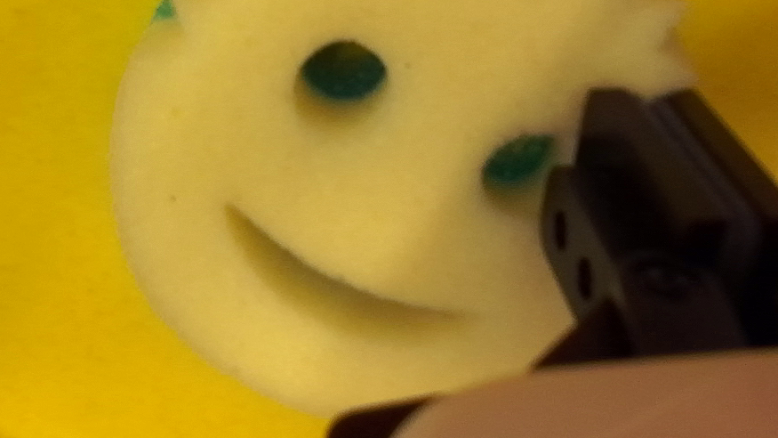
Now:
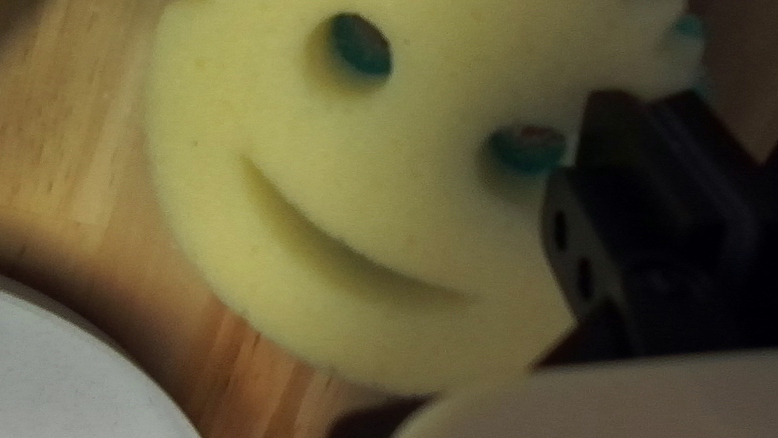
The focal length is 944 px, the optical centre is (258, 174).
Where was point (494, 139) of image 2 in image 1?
moved
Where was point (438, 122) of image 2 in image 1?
moved
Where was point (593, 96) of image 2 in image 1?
on the gripper
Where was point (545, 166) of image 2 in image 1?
moved
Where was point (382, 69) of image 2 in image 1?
moved
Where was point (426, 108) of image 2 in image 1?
moved
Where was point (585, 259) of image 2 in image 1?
on the gripper
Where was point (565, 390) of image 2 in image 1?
on the gripper
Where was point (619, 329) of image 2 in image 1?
on the gripper
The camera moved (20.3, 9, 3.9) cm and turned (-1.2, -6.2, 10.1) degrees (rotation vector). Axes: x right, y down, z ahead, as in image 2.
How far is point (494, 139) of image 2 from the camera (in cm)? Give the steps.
In image 1: it moved, so can't triangulate
Depth ≈ 16.1 cm
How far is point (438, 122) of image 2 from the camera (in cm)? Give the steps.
In image 1: it moved, so can't triangulate
Depth ≈ 15.4 cm
